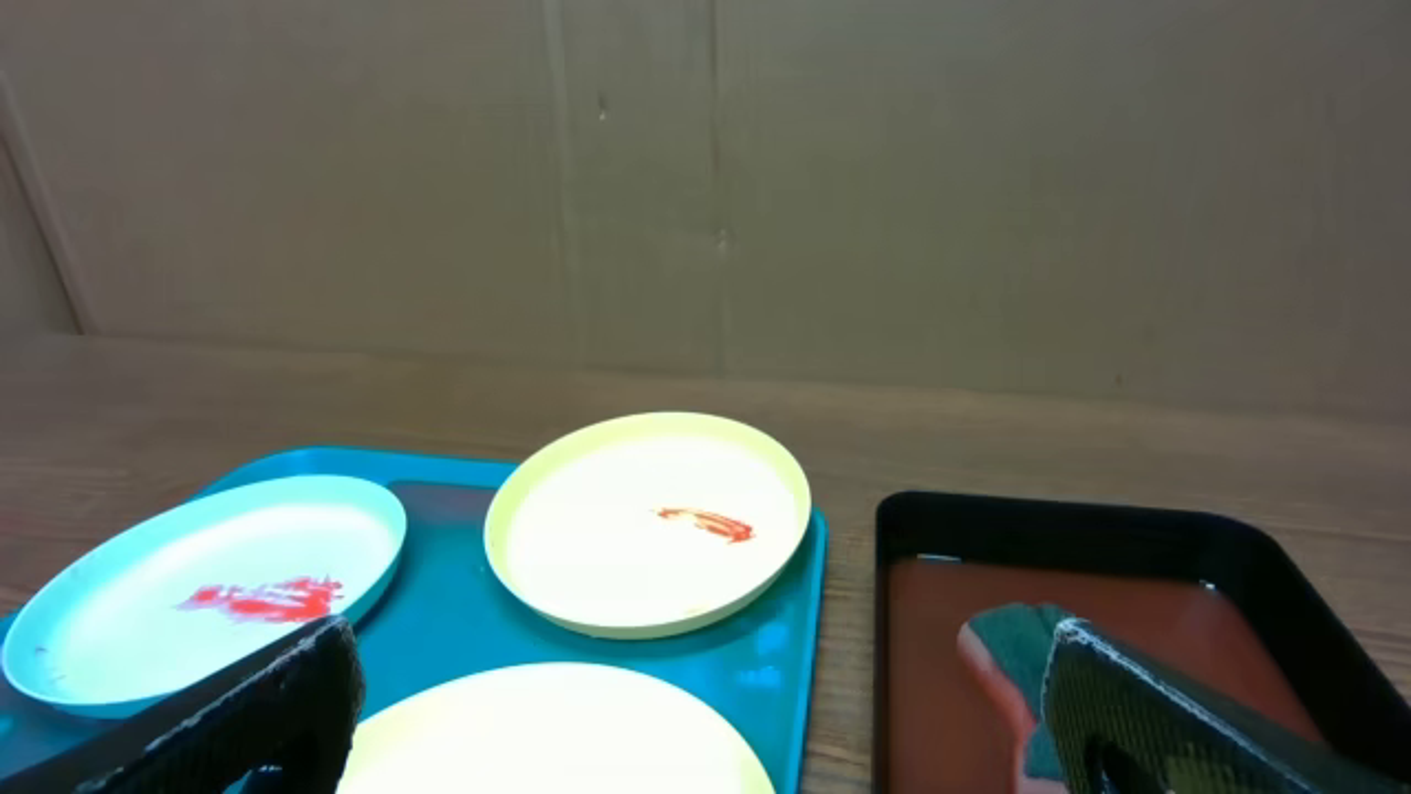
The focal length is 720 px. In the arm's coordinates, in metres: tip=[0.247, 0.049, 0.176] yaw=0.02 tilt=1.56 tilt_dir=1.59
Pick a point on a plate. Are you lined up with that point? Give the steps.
Plate: pixel (649, 517)
Where the gripper would land if it went straight down: below the picture
Gap right in the picture ≈ -0.040 m
Gap up in the picture ≈ 0.288 m
Picture right, in the arm's axes = (cos(yaw), sin(yaw)) = (cos(0.02), sin(0.02)) = (1.000, 0.020)
Picture up, in the arm's axes = (-sin(yaw), cos(yaw)) = (-0.020, 1.000)
Move = gap right * picture right + gap up * picture up = -0.040 * (1.000, 0.020) + 0.288 * (-0.020, 1.000) = (-0.046, 0.287) m
Target = tip + move = (0.247, 0.049) + (-0.046, 0.287) = (0.201, 0.336) m
Distance to move = sqrt((-0.046)^2 + 0.287^2) = 0.291 m
Lined up (within 0.02 m)? 0.291 >= 0.02, so no
